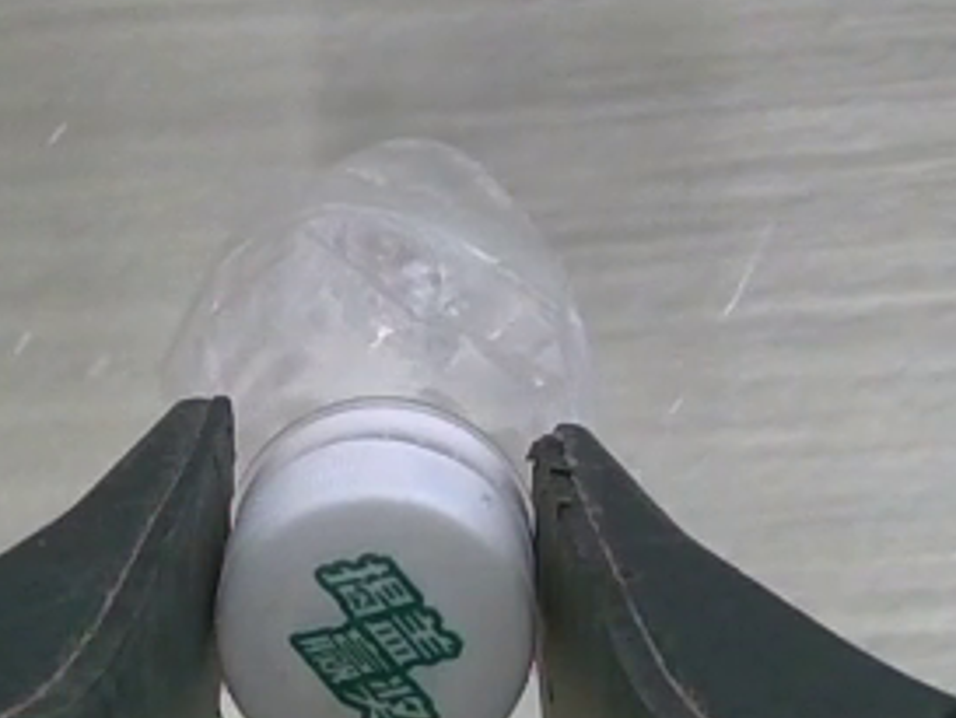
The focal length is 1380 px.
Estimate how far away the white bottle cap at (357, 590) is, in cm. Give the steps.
True size ≈ 2.8 cm
Opposite edges: (218, 590), (530, 590)
Size in the image = 530 − 218 = 312 px
Depth = focal length × true size / size in the image = 1380 × 2.8 / 312 = 12.4 cm
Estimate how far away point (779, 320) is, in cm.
37.3
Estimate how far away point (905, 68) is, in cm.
37.3
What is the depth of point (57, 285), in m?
0.37
